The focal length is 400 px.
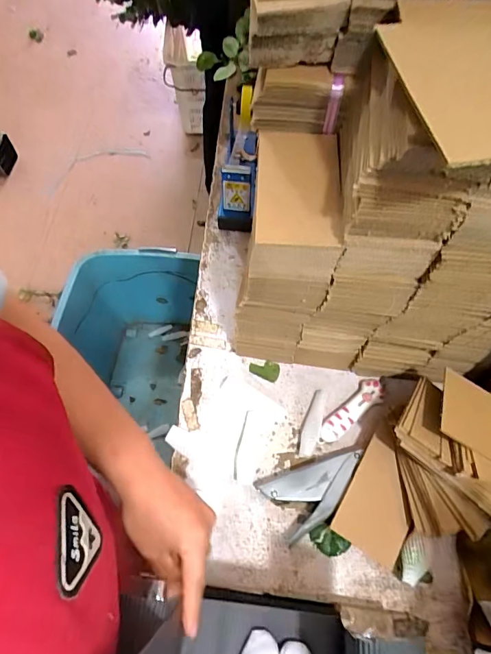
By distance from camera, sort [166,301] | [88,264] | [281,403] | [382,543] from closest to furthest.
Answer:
[382,543] < [281,403] < [88,264] < [166,301]

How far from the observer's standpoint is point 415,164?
0.947 ft

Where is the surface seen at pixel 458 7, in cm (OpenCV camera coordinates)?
(16.7, -25.0, 31.5)

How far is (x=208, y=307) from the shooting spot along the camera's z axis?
61.2cm

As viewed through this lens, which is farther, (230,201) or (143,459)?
(230,201)

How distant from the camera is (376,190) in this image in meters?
0.31

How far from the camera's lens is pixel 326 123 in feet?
1.36

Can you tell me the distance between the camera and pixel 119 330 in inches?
63.69

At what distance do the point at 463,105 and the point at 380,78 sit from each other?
167 millimetres

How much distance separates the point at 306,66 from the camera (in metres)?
0.39

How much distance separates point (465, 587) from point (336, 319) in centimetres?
32.0

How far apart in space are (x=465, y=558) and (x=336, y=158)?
46.0 centimetres

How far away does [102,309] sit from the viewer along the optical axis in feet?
4.99

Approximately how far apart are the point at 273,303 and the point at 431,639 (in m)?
0.39

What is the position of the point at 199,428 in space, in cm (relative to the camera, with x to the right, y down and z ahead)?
(-5.9, 13.2, 52.3)

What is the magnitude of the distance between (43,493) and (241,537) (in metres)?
0.34

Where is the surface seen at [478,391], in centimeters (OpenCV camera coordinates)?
(26.5, 7.3, 45.6)

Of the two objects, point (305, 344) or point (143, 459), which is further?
point (305, 344)

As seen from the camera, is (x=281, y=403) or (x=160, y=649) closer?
(x=160, y=649)

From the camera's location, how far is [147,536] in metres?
0.34

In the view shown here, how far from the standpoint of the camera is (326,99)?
401 mm

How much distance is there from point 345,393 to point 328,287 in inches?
7.83

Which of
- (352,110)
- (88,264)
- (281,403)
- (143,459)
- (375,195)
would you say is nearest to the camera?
(375,195)
